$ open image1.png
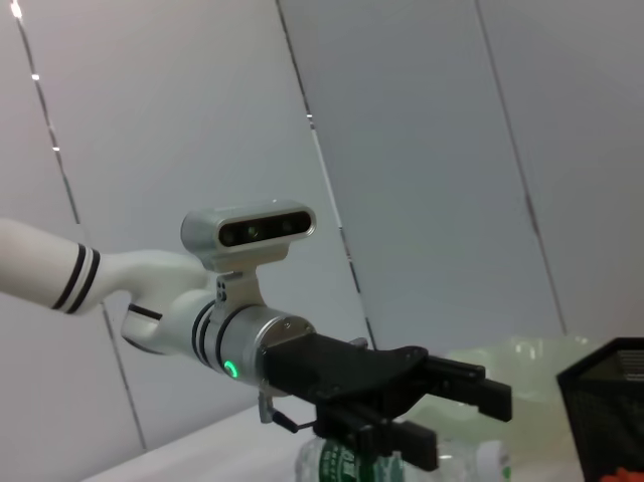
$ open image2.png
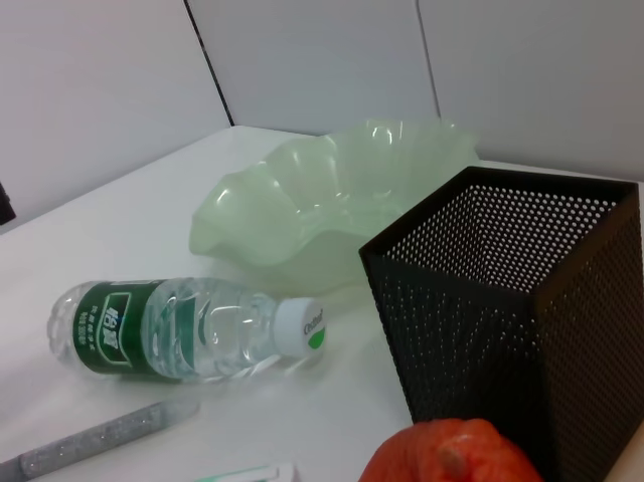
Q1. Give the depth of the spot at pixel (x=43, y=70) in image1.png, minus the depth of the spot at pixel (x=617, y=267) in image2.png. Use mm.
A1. 672 mm.

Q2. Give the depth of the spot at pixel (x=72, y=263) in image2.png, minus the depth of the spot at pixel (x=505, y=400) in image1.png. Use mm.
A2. 242 mm.

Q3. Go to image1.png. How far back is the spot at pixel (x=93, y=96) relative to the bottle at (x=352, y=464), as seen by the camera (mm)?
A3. About 410 mm.

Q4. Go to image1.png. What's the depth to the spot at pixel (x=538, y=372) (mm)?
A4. About 652 mm.

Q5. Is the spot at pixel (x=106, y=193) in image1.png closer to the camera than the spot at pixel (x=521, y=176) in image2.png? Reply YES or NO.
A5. NO.

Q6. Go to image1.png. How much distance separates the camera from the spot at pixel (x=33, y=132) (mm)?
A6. About 867 mm.

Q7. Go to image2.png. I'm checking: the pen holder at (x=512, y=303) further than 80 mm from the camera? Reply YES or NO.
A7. YES.

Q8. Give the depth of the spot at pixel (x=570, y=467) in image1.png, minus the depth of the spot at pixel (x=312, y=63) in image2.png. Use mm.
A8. -172 mm.

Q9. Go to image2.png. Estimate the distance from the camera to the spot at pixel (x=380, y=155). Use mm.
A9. About 514 mm.

